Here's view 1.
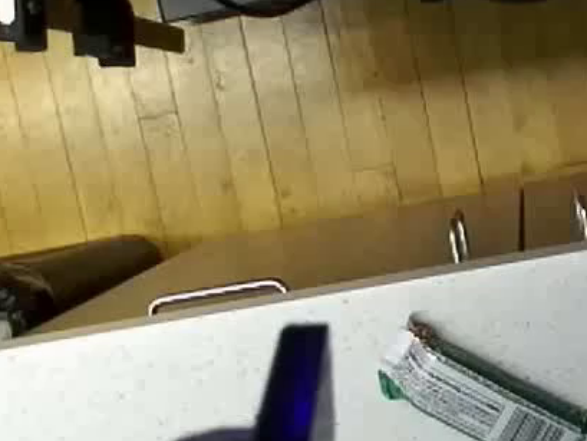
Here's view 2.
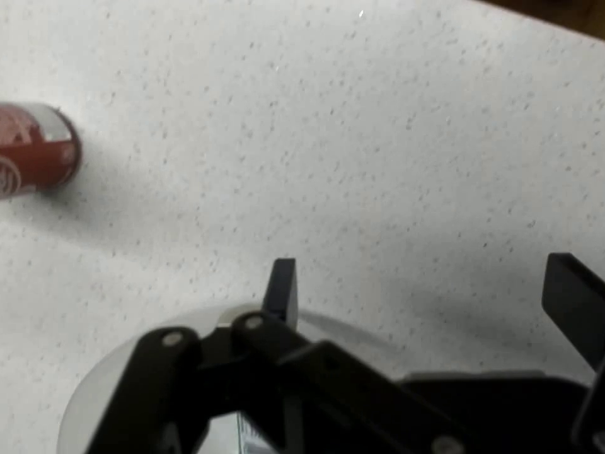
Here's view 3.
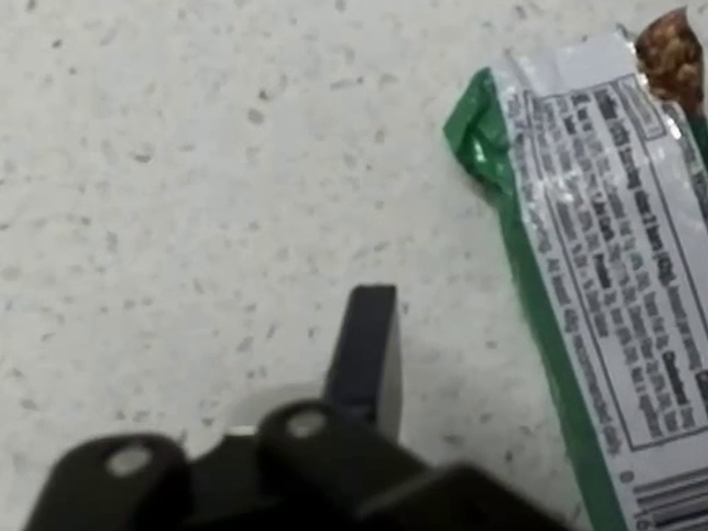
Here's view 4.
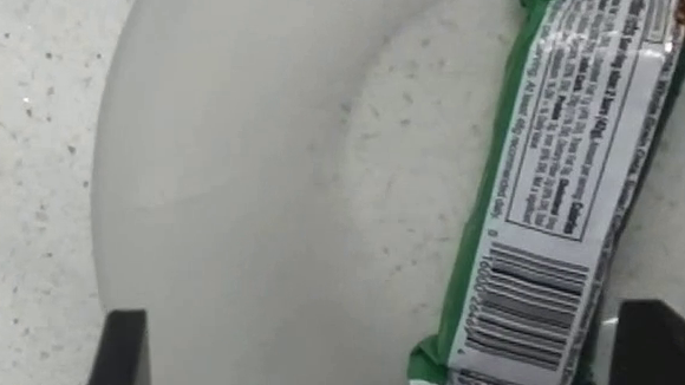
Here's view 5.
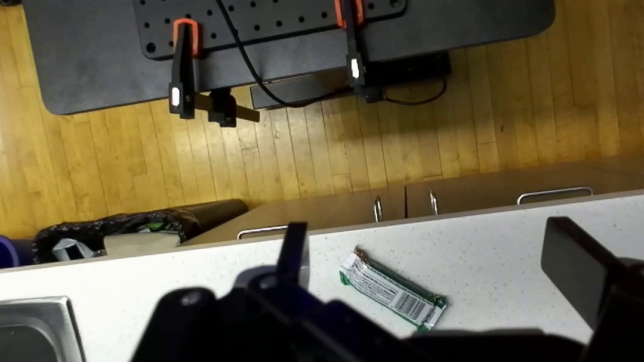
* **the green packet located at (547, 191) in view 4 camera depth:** 0.2 meters
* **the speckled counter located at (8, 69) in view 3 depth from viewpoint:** 0.2 meters
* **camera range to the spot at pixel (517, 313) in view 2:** 0.3 meters
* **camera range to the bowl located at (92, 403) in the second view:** 0.3 meters
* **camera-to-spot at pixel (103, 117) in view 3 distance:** 0.2 meters
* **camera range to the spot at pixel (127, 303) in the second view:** 0.3 meters
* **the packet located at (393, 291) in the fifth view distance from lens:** 0.5 meters
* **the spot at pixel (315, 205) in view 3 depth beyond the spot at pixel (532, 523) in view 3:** 0.1 meters
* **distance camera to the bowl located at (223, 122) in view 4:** 0.2 meters
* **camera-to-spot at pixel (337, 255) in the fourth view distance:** 0.3 meters
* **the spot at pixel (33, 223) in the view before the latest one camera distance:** 0.3 meters
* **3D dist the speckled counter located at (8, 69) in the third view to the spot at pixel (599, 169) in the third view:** 0.1 meters
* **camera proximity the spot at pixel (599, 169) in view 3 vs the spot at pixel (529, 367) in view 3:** the spot at pixel (599, 169) in view 3
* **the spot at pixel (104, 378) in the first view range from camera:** 0.7 meters
